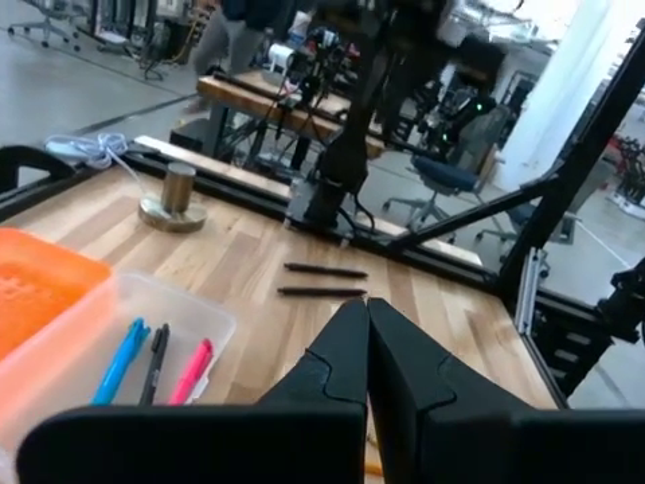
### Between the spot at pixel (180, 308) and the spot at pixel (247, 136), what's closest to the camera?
the spot at pixel (180, 308)

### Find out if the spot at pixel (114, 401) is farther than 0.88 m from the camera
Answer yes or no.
no

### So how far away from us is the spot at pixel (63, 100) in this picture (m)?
approximately 3.621 m

